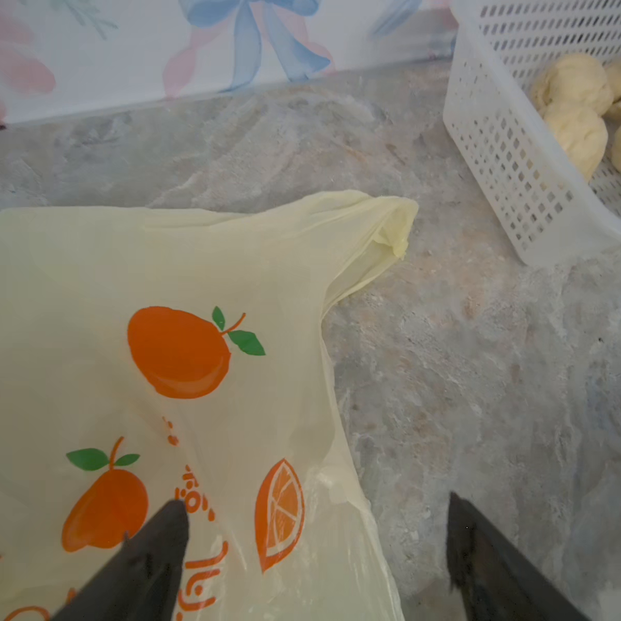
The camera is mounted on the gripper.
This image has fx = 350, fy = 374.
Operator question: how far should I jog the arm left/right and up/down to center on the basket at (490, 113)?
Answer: 150 mm to the right / 99 mm up
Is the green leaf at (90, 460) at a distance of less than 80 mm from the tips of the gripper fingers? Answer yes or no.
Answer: No
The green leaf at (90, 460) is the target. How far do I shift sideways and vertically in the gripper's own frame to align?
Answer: 137 mm to the left / 78 mm down
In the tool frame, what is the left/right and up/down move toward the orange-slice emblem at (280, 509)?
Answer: 24 mm to the left / 107 mm down
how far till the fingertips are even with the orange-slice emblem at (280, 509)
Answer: Approximately 78 mm
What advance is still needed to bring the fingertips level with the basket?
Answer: Approximately 283 mm
